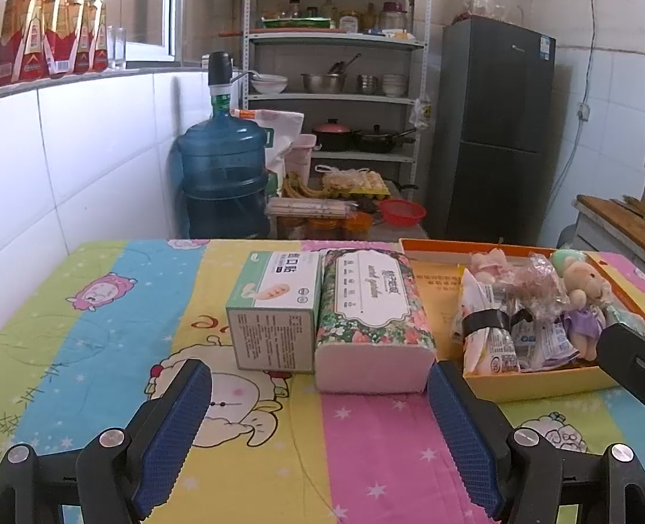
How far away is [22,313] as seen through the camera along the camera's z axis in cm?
32.4

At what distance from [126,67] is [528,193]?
213.6 cm

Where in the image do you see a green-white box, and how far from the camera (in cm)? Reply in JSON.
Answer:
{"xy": [274, 315], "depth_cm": 25.4}

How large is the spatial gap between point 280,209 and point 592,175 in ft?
5.622

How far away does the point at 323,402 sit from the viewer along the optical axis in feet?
0.843

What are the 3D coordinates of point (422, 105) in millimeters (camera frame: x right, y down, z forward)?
(548, -867, 1788)

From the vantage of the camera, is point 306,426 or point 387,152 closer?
point 306,426

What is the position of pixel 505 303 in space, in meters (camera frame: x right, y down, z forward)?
(0.162, 0.036, 0.287)

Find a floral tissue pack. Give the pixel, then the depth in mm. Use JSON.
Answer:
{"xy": [373, 320], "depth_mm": 252}

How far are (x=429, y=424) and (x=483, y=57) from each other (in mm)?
1919

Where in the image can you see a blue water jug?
(222,181)

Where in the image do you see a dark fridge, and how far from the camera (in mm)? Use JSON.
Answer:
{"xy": [498, 129], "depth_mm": 1720}

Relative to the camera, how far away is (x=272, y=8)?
5.937 ft

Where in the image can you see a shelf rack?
(335, 106)

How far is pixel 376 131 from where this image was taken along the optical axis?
204.7 cm

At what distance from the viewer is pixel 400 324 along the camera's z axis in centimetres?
24.9

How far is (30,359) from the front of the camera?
0.860ft

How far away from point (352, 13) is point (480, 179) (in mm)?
1284

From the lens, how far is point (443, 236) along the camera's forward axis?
2072mm

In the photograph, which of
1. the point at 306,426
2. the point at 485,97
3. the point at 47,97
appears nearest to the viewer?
the point at 306,426

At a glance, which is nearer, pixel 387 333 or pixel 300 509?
pixel 300 509

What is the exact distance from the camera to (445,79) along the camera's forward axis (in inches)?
74.71
